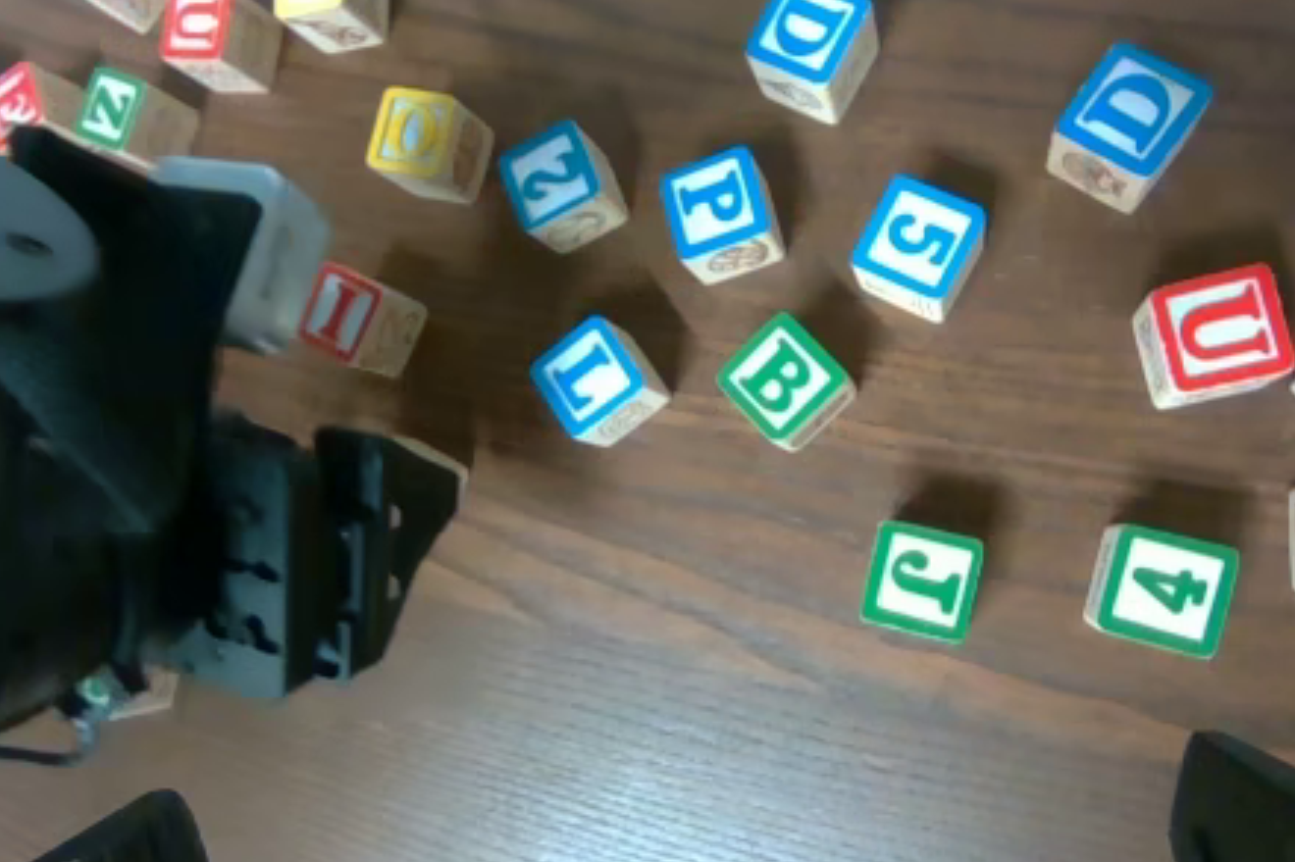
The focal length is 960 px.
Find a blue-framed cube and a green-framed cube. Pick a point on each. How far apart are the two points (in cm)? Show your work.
Blue-framed cube: at (922, 242), depth ≈ 27.9 cm
Green-framed cube: at (931, 560), depth ≈ 27.4 cm
Gap in the image plane ≈ 9.3 cm
Depth gap = 27.9 − 27.4 = 0.5 cm
Straight-line distance = √(gap in the image plane² + depth gap²) = √(9.3² + 0.5²) = 9.3 cm
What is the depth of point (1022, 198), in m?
0.300
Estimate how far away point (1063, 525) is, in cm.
29.1
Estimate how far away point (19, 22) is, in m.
0.440
